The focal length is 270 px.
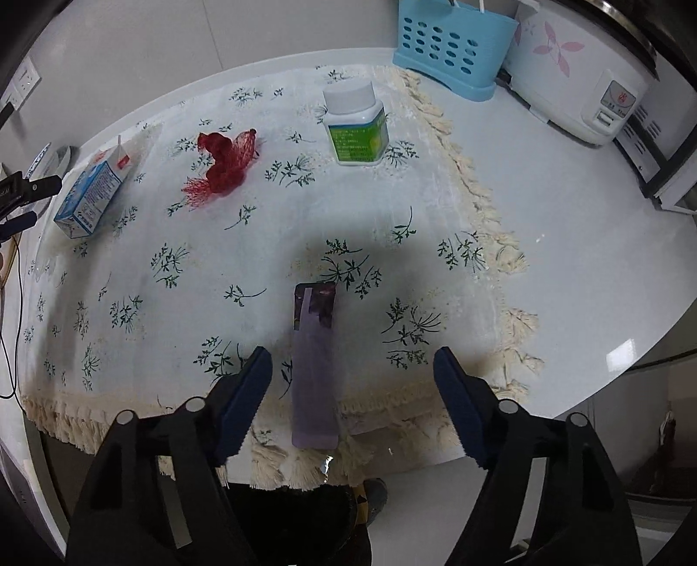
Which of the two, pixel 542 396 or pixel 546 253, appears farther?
pixel 546 253

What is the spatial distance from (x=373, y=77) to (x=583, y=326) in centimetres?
35.1

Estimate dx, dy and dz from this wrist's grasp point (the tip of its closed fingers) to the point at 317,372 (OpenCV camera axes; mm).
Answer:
(-23, 15, 21)

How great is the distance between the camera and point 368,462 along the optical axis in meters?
0.137

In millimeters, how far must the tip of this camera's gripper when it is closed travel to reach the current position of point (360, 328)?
36

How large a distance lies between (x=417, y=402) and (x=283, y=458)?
0.089 meters

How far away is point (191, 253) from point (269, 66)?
13.45 inches

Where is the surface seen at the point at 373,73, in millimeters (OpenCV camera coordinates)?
(23, -265, 262)

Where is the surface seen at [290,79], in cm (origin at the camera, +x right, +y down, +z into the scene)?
(-8.3, -26.2, 26.3)

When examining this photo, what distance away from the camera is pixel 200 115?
25.3cm

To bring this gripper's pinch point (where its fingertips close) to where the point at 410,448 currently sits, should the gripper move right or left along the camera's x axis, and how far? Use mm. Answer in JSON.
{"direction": "right", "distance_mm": 33}

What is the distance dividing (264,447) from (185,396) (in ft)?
0.210

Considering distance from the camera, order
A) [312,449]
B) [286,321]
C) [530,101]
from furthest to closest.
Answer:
1. [530,101]
2. [286,321]
3. [312,449]

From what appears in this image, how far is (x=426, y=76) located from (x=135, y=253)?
413mm

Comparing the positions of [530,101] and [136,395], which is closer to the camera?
[136,395]

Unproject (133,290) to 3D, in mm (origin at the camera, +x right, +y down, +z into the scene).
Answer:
(-190, 5, 173)

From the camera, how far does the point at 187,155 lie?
226 millimetres

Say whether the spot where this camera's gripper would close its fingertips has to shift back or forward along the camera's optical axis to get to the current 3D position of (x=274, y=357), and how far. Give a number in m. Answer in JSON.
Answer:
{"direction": "forward", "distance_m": 0.029}

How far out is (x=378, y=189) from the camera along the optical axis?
0.195 meters

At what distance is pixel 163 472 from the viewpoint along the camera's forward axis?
0.407ft

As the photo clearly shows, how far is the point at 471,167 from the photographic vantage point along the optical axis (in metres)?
0.216

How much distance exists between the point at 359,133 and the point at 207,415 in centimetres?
19.1

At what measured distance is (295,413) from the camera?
0.142 m

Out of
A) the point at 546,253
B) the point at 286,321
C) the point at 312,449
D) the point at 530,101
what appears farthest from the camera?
the point at 530,101

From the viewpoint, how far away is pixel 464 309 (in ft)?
0.535

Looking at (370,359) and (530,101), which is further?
(530,101)

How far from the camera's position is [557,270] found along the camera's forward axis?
18.4 cm
